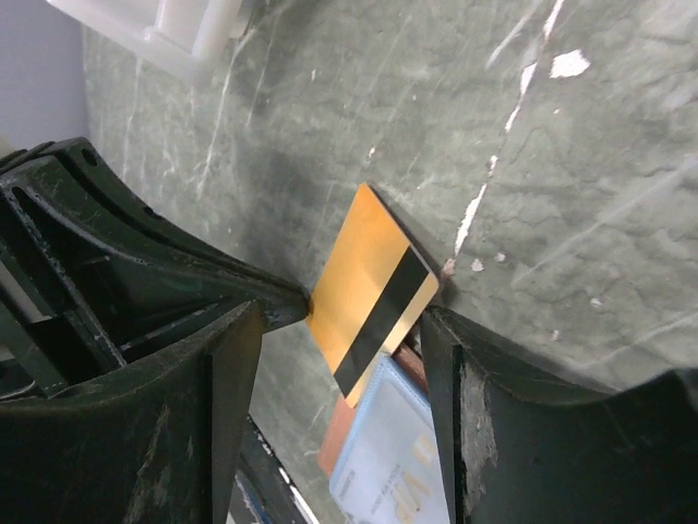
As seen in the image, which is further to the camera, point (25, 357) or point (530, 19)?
point (25, 357)

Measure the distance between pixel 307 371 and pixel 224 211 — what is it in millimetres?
112

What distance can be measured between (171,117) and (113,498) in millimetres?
288

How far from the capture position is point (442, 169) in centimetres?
13.9

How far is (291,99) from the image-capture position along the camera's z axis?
192 mm

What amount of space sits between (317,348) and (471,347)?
0.13 m

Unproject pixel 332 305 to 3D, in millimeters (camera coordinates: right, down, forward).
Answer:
(-11, 21, 194)

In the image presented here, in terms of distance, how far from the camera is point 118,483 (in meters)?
0.07

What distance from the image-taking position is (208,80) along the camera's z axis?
0.19m

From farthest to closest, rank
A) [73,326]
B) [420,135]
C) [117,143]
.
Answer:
[117,143], [73,326], [420,135]

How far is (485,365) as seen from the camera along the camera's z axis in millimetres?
88

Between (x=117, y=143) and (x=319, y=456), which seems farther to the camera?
(x=117, y=143)

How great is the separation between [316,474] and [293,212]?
14.6cm

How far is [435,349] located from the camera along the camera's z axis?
0.453ft

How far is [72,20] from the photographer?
45.2cm

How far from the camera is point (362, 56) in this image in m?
0.16

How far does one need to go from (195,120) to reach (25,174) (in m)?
0.15

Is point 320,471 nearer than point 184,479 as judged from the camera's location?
No

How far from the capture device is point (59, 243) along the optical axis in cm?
15.4

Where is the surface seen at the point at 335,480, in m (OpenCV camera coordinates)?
(-0.010, 0.105, 0.202)

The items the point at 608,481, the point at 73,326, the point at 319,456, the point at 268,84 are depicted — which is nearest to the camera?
the point at 608,481

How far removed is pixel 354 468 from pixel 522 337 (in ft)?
0.34

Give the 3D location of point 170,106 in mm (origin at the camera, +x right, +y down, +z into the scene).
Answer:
(-131, -107, 300)
